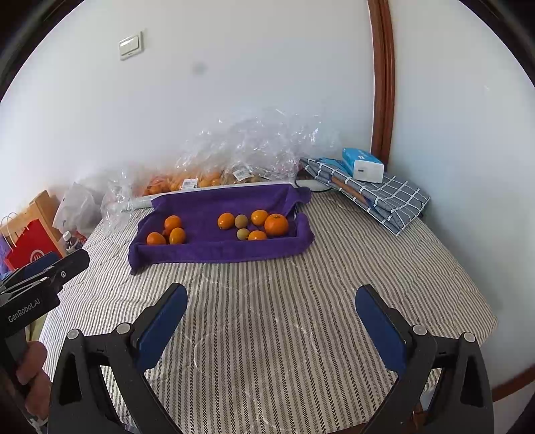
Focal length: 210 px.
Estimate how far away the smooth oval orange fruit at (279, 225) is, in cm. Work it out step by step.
Physical span ≈ 4.4 cm
Opposite edges: (264, 225), (288, 225)
Span in the image = 288 - 264 = 24 px
Depth = focal length * physical span / span in the image = 210 * 4.4 / 24 = 38.5 cm
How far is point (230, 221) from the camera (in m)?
0.406
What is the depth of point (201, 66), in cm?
45.2
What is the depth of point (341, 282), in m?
0.300
